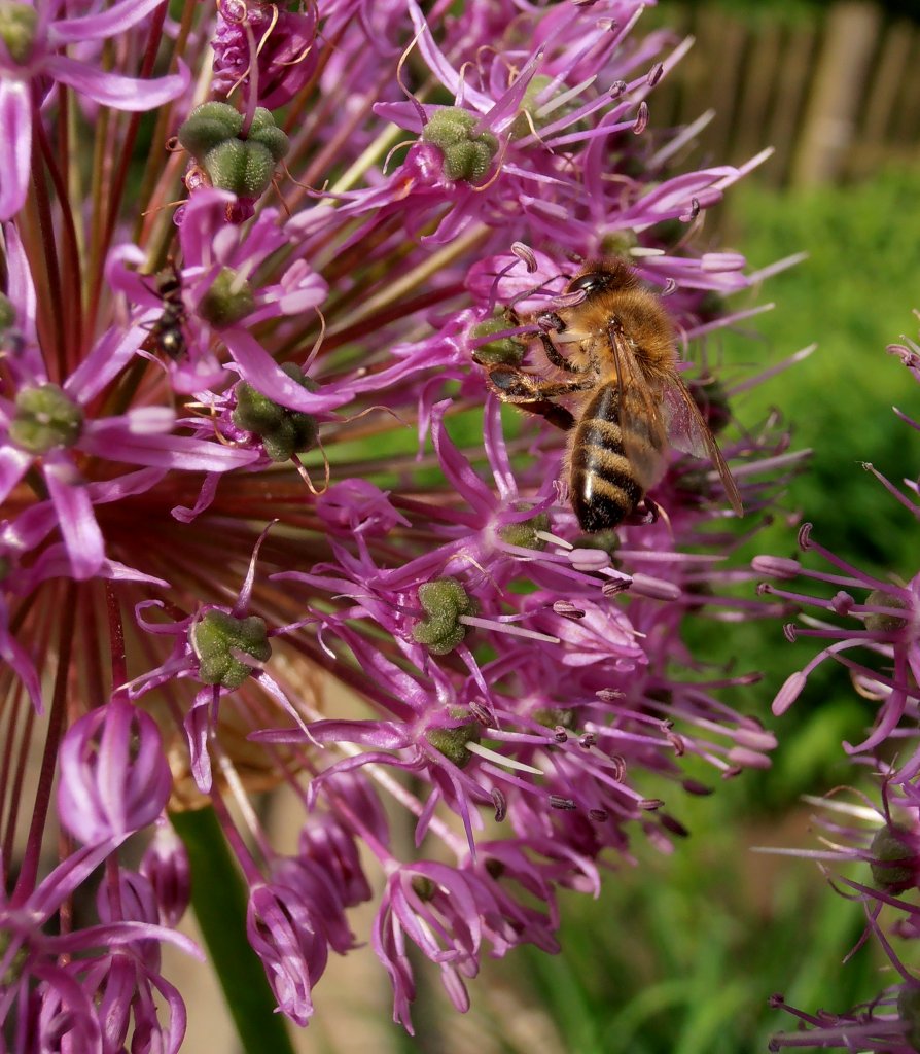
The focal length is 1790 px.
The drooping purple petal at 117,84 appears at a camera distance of 7.8 cm.
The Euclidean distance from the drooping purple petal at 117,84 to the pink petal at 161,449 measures 1.6 cm.
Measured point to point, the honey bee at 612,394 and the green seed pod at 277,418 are 1.9 cm apart.
